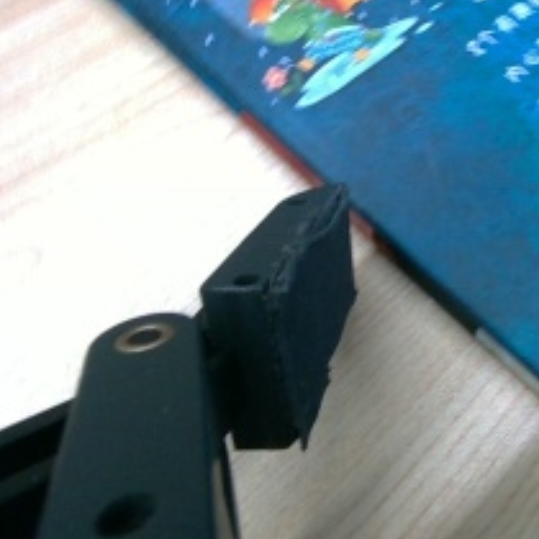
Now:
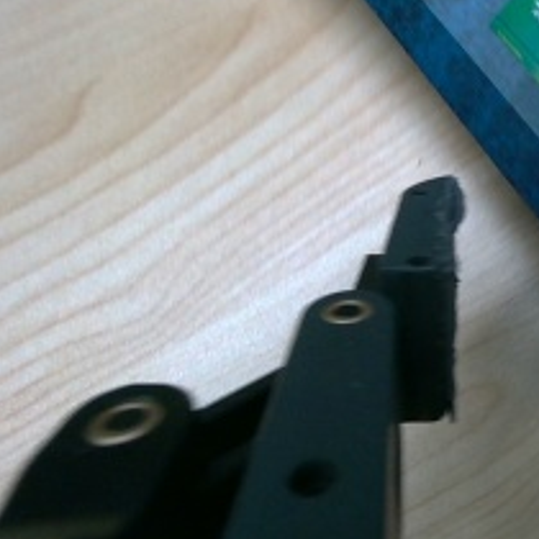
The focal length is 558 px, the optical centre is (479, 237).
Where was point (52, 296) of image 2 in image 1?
out of view
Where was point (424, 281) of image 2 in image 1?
on the gripper
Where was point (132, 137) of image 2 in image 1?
out of view
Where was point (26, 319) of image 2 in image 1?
out of view
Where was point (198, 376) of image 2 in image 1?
out of view
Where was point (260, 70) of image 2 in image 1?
out of view
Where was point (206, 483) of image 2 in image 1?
on the gripper
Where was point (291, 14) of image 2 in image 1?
out of view
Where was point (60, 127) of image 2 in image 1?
out of view
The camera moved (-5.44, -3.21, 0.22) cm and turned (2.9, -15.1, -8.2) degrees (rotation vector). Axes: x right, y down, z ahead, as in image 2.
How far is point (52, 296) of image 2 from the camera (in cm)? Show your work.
In image 1: out of view, so can't triangulate
Estimated depth ≈ 13.0 cm
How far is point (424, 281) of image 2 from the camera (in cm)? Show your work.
In image 1: it moves with the camera, so can't triangulate
Estimated depth ≈ 7.8 cm
